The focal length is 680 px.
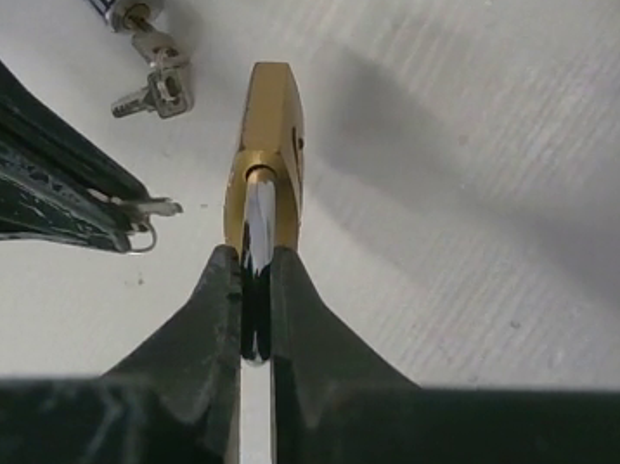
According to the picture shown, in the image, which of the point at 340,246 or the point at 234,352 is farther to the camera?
the point at 340,246

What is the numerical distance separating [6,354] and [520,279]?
0.25m

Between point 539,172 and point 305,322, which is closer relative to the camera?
point 305,322

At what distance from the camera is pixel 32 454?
32 millimetres

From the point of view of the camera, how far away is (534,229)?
0.19 meters

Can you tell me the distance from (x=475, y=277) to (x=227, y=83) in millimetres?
106

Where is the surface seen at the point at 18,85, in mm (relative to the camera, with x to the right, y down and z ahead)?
(-71, -35, 156)

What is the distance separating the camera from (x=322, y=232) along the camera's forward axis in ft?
0.73

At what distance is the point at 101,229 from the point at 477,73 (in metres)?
0.11

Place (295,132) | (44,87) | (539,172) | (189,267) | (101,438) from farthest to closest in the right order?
(44,87) → (189,267) → (539,172) → (295,132) → (101,438)

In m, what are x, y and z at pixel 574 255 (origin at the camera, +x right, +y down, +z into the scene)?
(0.069, 0.006, 0.183)

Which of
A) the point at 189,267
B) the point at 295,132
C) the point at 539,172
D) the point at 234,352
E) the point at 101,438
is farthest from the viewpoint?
the point at 189,267

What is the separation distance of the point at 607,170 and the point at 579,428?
15.6 cm

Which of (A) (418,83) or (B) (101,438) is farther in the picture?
(A) (418,83)

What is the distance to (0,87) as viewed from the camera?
15.3 cm

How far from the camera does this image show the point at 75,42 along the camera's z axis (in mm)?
269

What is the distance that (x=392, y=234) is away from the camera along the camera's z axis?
0.688 feet

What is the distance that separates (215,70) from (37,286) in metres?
0.14

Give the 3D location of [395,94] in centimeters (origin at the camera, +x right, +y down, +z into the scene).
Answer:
(2.5, -4.1, 20.1)

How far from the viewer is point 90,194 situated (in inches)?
6.44

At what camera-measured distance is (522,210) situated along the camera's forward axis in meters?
0.19

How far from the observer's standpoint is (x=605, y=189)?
17.6 centimetres

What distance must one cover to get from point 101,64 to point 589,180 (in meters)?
0.19
